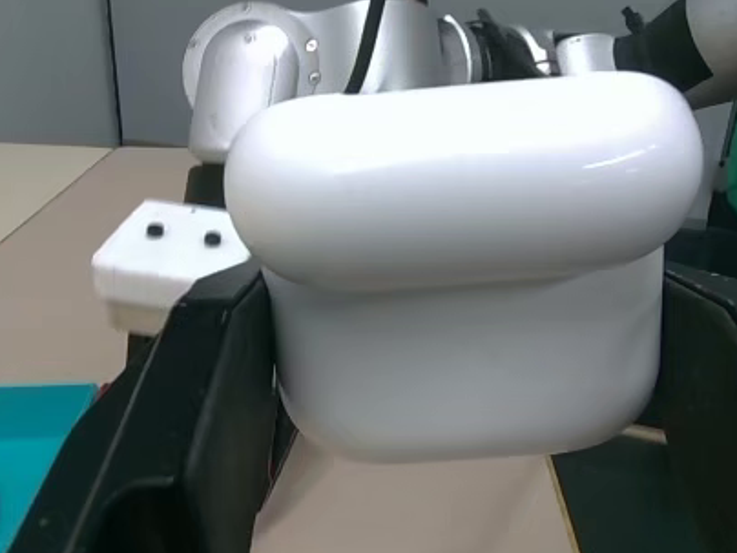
Q1. I need to know: is the case at (466, 258) nearer the camera than the spot at pixel (529, 504) is? True or false?
A1. True.

Q2. For this image, determine the depth of the spot at pixel (482, 230).
A2. Around 7.4 centimeters.

Q3. Looking at this photo, what's the depth of the spot at pixel (420, 243)?
A3. Around 7.5 centimeters.

